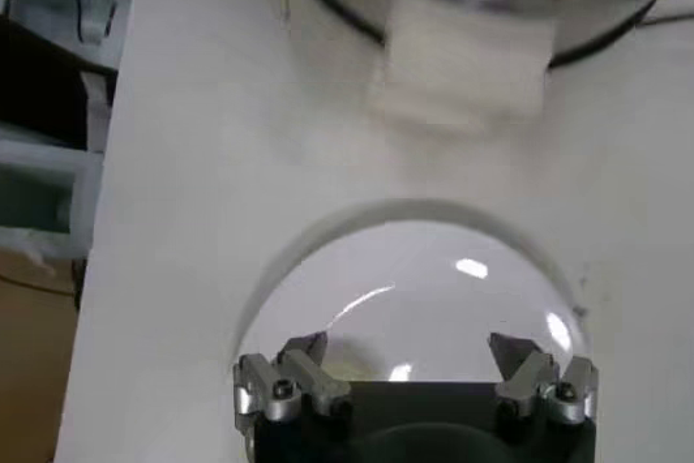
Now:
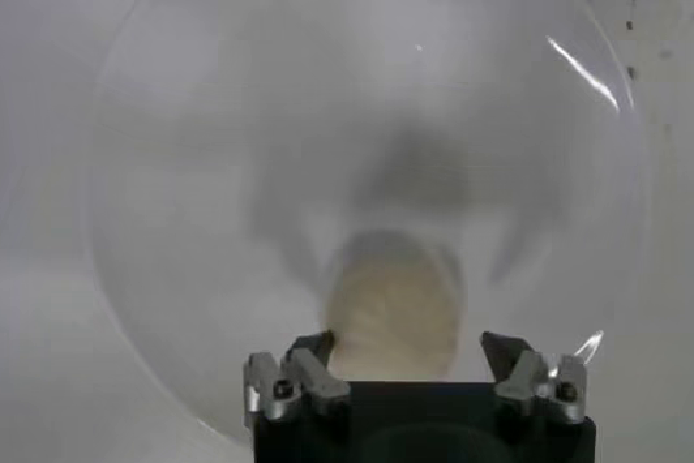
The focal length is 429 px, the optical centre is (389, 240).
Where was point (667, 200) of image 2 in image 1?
[613, 400]
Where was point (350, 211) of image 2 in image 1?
hidden
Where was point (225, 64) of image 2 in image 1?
[320, 316]
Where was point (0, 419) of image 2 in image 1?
out of view
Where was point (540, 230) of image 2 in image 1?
hidden
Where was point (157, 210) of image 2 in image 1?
hidden
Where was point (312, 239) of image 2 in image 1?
hidden
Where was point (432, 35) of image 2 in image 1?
[452, 296]
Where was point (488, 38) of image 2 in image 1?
[489, 298]
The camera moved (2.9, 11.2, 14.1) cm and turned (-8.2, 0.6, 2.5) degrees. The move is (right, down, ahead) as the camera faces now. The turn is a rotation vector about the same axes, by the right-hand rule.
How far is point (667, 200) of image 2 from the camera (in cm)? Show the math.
In image 1: (613, 400)
Lens distortion: small
With the camera's turn undone = (613, 400) rotated by (8.2, -0.6, -2.5) degrees = (604, 323)
Shift in y = 323 - 200 = 123 px
Pixels from centre = 323 - 240 = 83 px
Depth = (focal length · move down - pixels from centre · move ahead) / shift = (429 · 11.2 - 83 · 14.1) / 123 = (4804.8 - 1170.3) / 123 = 3634.5 / 123 = 29.5 cm
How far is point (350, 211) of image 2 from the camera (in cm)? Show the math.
In image 1: hidden, so can't triangulate
Depth by eye ≈ 25.4 cm
